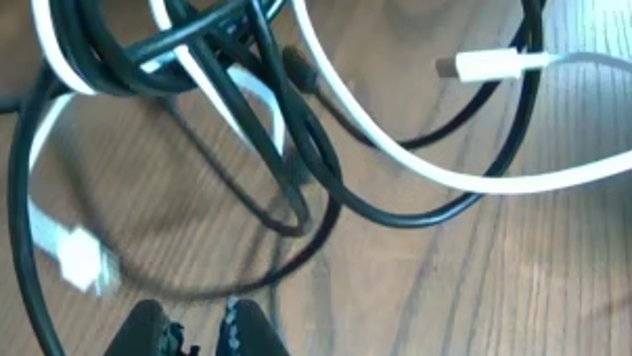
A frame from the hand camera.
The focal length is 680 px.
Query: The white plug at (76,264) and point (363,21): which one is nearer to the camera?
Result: white plug at (76,264)
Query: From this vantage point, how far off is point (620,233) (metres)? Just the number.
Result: 0.408
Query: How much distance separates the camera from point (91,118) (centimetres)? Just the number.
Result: 33.5
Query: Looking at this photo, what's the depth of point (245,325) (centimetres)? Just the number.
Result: 8.7
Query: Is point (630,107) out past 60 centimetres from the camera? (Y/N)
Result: N
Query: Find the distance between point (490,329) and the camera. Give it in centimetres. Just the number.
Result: 35.6
